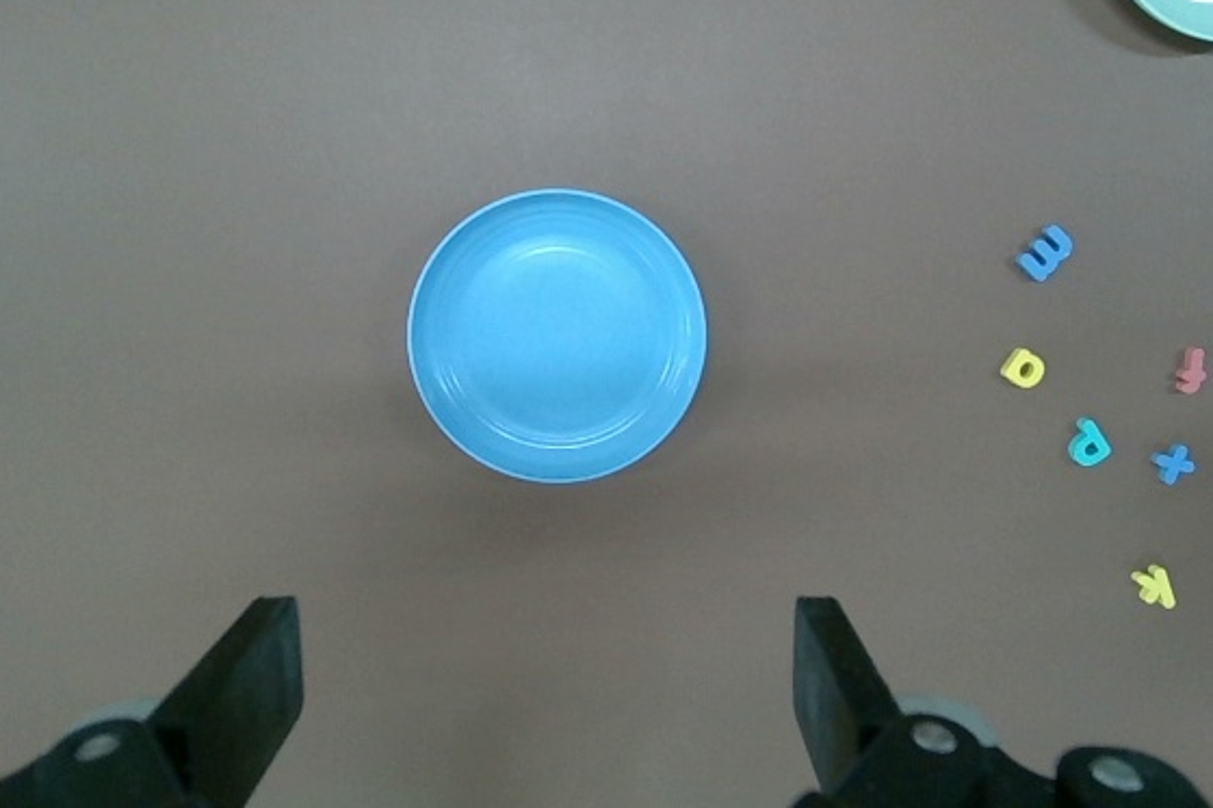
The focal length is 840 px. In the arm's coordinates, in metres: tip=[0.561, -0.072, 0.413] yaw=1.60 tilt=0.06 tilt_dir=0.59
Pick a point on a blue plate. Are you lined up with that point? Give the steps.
Blue plate: at (555, 319)
Spot straight below the gripper: (568, 305)
Offset right in the picture ~ -0.009 m
Offset up in the picture ~ -0.010 m
Picture right, in the arm's axes = (cos(yaw), sin(yaw)) = (cos(1.60), sin(1.60)) = (-0.029, 1.000)
Picture up, in the arm's axes = (-sin(yaw), cos(yaw)) = (-1.000, -0.029)
Move = offset right * picture right + offset up * picture up = -0.009 * (-0.029, 1.000) + (-0.010) * (-1.000, -0.029) = (0.010, -0.009) m
New position = tip + move = (0.561, -0.072) + (0.010, -0.009) = (0.571, -0.081) m
Distance to move = sqrt(0.010**2 + (-0.009)**2) = 0.013 m
Lined up (within 0.02 m)? 0.013 < 0.02, so yes
